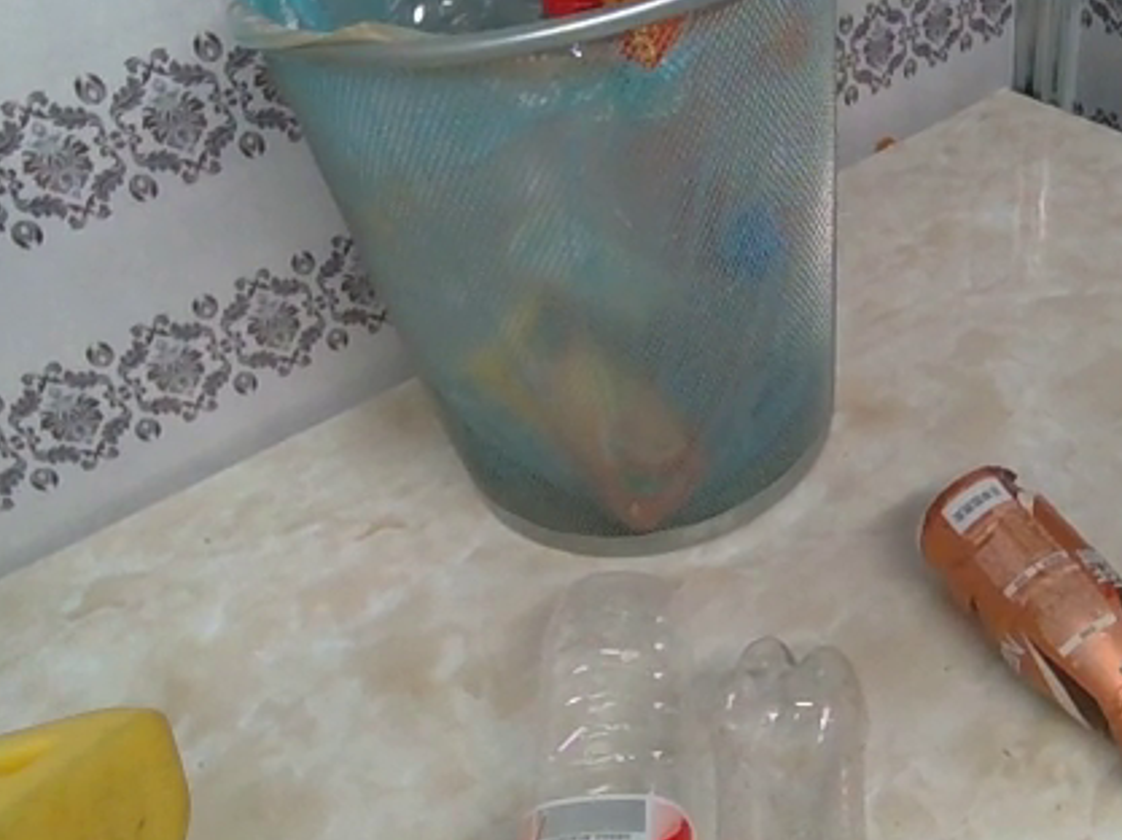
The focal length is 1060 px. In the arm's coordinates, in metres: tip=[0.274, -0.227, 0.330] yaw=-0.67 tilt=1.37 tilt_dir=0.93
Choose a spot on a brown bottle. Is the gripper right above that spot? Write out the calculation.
Brown bottle: at (1053, 601)
Where the gripper would land: below the picture
Offset right in the picture: about 0.116 m
Offset up in the picture: about 0.222 m
Picture right, in the arm's axes = (cos(yaw), sin(yaw)) = (cos(-0.67), sin(-0.67)) = (0.784, -0.621)
Picture up, in the arm's axes = (-sin(yaw), cos(yaw)) = (0.621, 0.784)
Move = offset right * picture right + offset up * picture up = 0.116 * (0.784, -0.621) + 0.222 * (0.621, 0.784) = (0.229, 0.102) m
Goal = tip + move = (0.274, -0.227) + (0.229, 0.102) = (0.503, -0.125) m
Distance to move = sqrt(0.229^2 + 0.102^2) = 0.251 m
Lined up (within 0.02 m)? 0.251 >= 0.02, so no
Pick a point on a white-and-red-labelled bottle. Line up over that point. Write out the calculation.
White-and-red-labelled bottle: at (609, 806)
Where the gripper would land: below the picture
Offset right in the picture: about -0.056 m
Offset up in the picture: about 0.147 m
Picture right, in the arm's axes = (cos(yaw), sin(yaw)) = (cos(-0.67), sin(-0.67)) = (0.784, -0.621)
Picture up, in the arm's axes = (-sin(yaw), cos(yaw)) = (0.621, 0.784)
Move = offset right * picture right + offset up * picture up = -0.056 * (0.784, -0.621) + 0.147 * (0.621, 0.784) = (0.047, 0.150) m
Goal = tip + move = (0.274, -0.227) + (0.047, 0.150) = (0.321, -0.077) m
Distance to move = sqrt(0.047^2 + 0.150^2) = 0.157 m
Lined up before the move (within 0.02 m)? 0.157 >= 0.02, so no
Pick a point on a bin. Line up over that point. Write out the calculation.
Bin: at (555, 240)
Where the gripper would land: below the picture
Offset right in the picture: about -0.061 m
Offset up in the picture: about 0.294 m
Picture right, in the arm's axes = (cos(yaw), sin(yaw)) = (cos(-0.67), sin(-0.67)) = (0.784, -0.621)
Picture up, in the arm's axes = (-sin(yaw), cos(yaw)) = (0.621, 0.784)
Move = offset right * picture right + offset up * picture up = -0.061 * (0.784, -0.621) + 0.294 * (0.621, 0.784) = (0.135, 0.268) m
Goal = tip + move = (0.274, -0.227) + (0.135, 0.268) = (0.409, 0.041) m
Distance to move = sqrt(0.135^2 + 0.268^2) = 0.300 m
Lined up before the move (within 0.02 m)? 0.300 >= 0.02, so no
